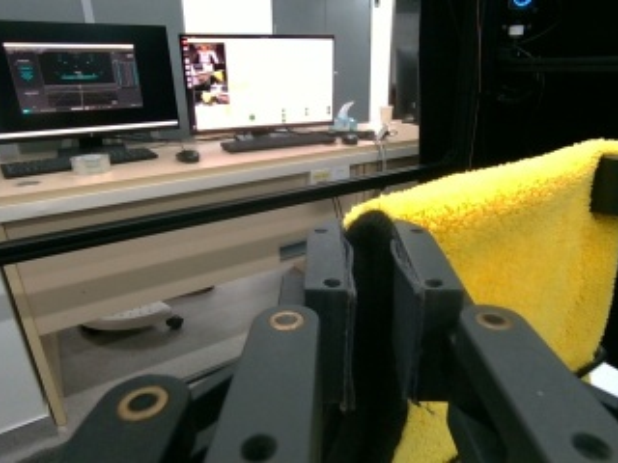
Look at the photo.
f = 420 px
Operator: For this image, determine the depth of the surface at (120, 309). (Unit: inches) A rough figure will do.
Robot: Depth: 52 in.
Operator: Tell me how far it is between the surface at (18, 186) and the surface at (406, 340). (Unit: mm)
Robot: Approximately 1326 mm.
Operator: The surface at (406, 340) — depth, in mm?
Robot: The camera is 83 mm from the surface at (406, 340).
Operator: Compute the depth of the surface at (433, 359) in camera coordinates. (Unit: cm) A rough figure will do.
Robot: 8 cm or so.
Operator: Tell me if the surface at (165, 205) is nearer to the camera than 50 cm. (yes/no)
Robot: No
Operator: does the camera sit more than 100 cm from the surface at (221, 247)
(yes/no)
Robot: Yes
